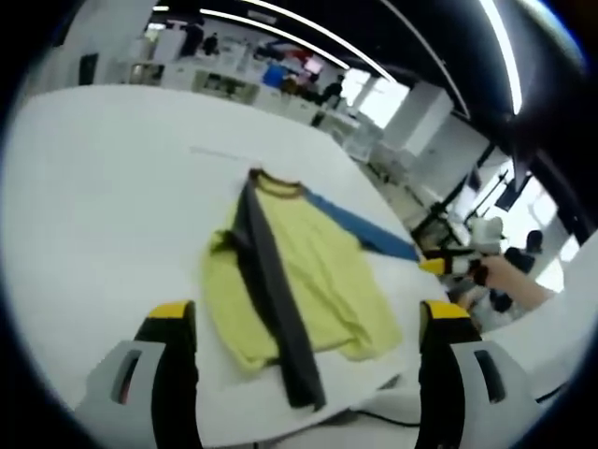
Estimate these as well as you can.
1. Camera distance of point (213, 262) in centimetres? Round it. Reply in plain English.
The camera is 25 cm from point (213, 262).
2. Point (317, 93) is how far from the camera in centimetres? Round it. Reply in plain English.
It's 226 cm away.
3. Of point (330, 389) and point (184, 168), which is a longer way from the camera? Reply in plain English.
Farther: point (184, 168)
4. Quick one: point (285, 268) nearer the lens than point (355, 193)? True or false?
True.
5. What's the z-distance of point (471, 202) from the camera in centimetres? Round it. Reply in plain English.
It's roughly 75 cm from the lens.
